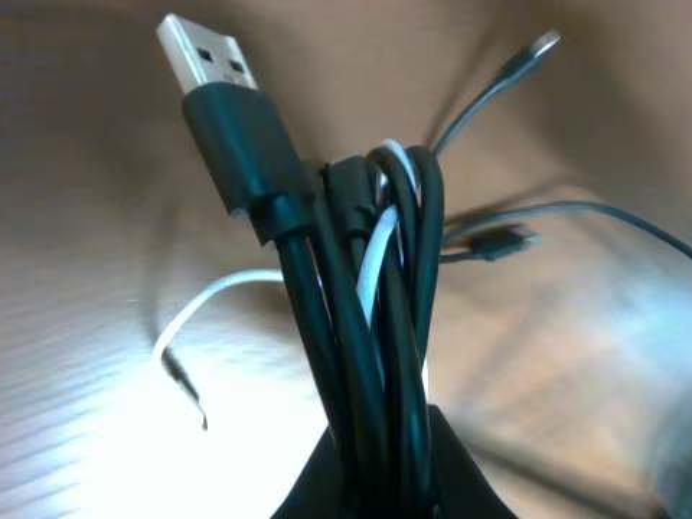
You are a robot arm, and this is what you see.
Prompt: Straight-line distance, the spot at pixel column 656, row 263 to the spot at pixel column 541, row 280?
Options: 28.0 cm | 17.2 cm | 10.5 cm
Response: 10.5 cm

Prompt: please estimate depth for the spot at pixel column 178, row 490
Options: 19.8 cm | 36.5 cm
Response: 19.8 cm

Prompt: Estimate how far from the lens the spot at pixel column 656, row 263 is.
Options: 8.1 cm | 30.1 cm | 19.4 cm | 12.5 cm
Response: 30.1 cm

Prompt: Depth-wise, which is further back, the spot at pixel column 682, row 231 or the spot at pixel column 541, row 280?
Options: the spot at pixel column 682, row 231 | the spot at pixel column 541, row 280
Response: the spot at pixel column 682, row 231

Prompt: what depth is the spot at pixel column 205, row 274 at
Options: 19.7 cm | 30.6 cm | 8.2 cm | 12.7 cm
Response: 19.7 cm

Prompt: Find the distance between the spot at pixel column 205, row 274 and the spot at pixel column 178, row 490.
Options: 9.0 cm | 6.0 cm
Response: 9.0 cm

Prompt: How far does the spot at pixel column 10, row 352 lie from the point of view of this shot?
Options: 11.4 cm | 41.1 cm | 17.5 cm | 26.8 cm
Response: 17.5 cm

